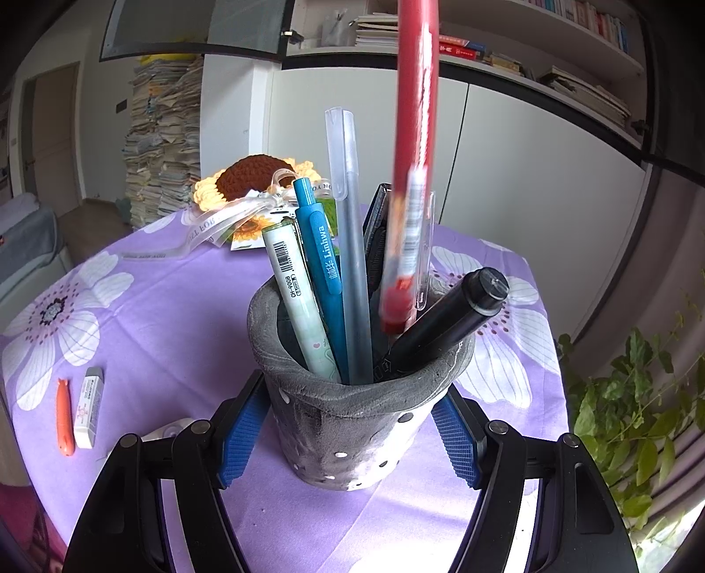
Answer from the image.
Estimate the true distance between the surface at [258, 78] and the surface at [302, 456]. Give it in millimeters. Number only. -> 825
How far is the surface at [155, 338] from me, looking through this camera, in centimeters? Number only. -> 18
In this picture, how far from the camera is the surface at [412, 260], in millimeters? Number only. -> 72
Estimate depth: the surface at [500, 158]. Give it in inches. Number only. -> 19
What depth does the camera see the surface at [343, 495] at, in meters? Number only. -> 0.11
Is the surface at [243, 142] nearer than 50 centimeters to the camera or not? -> no
